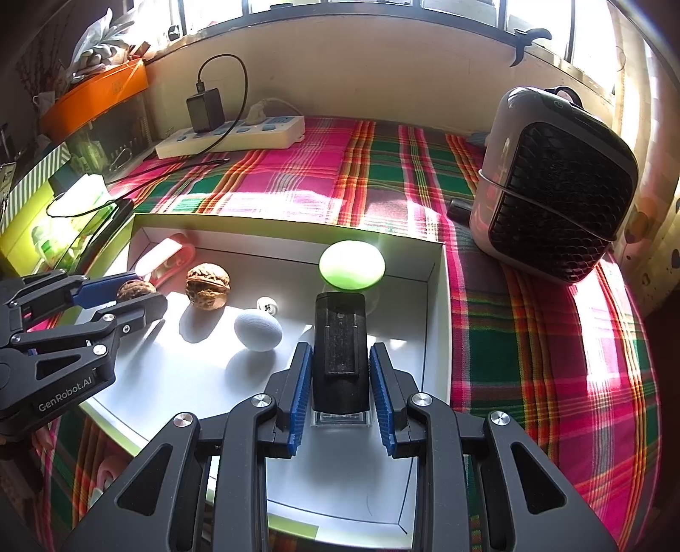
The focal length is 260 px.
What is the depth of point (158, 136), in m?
0.41
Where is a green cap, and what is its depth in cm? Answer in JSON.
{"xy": [350, 265], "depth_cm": 13.1}
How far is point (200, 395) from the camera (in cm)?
11.9
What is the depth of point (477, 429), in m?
0.07
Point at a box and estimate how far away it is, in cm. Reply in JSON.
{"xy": [341, 491], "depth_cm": 9.2}
